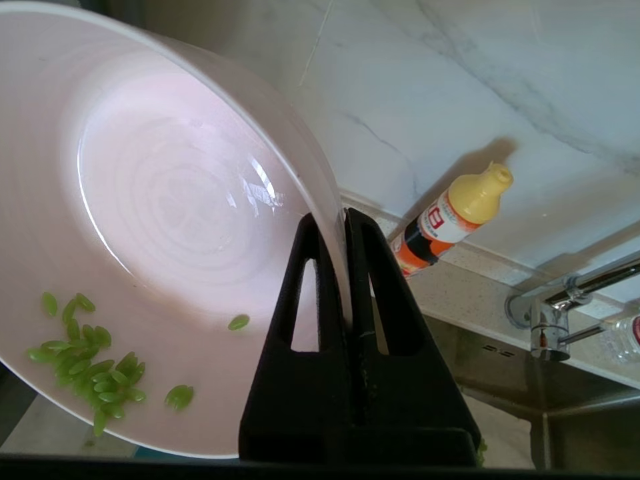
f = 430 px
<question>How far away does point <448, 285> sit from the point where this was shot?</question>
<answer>62.4 cm</answer>
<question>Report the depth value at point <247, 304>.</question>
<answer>16.0 cm</answer>
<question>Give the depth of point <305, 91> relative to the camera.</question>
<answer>46.2 cm</answer>
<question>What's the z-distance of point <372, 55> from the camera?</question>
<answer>42.0 cm</answer>
